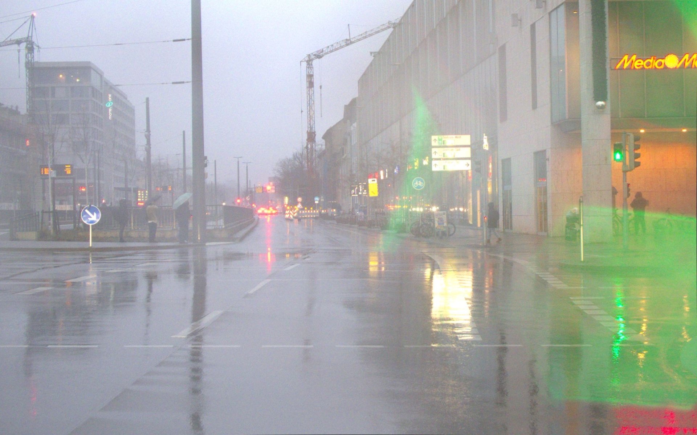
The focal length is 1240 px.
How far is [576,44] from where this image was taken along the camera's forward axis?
47.8m

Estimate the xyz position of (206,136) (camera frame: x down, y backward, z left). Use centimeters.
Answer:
(-278, -4516, 509)

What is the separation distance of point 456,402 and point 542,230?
28.3 ft

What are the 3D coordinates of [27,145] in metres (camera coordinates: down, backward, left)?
(-2.06, -38.33, 9.82)

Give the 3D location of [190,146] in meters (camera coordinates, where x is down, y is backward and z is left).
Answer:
(-2.08, -39.31, 4.92)

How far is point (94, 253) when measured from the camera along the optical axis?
38.9 metres

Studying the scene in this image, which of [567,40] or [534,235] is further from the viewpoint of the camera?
[534,235]

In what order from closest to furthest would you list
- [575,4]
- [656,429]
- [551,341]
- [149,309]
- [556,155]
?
1. [656,429]
2. [149,309]
3. [575,4]
4. [556,155]
5. [551,341]

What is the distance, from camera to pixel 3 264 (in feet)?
125

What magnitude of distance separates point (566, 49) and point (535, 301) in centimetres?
1128

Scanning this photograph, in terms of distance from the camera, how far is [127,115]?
3903 cm

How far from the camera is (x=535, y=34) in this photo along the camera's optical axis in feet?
181

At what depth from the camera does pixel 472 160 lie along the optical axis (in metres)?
56.2

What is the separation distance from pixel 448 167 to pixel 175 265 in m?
20.1

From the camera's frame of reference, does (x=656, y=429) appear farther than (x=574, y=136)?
No

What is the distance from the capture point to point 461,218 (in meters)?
56.4

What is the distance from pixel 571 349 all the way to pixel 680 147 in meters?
9.30

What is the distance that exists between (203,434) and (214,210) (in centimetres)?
3754

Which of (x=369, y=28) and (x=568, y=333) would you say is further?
(x=369, y=28)

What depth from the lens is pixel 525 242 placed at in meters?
56.0

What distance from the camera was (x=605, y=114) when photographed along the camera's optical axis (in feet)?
146

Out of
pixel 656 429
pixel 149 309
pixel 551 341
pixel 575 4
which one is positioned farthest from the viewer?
pixel 551 341

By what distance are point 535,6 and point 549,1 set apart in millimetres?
4466
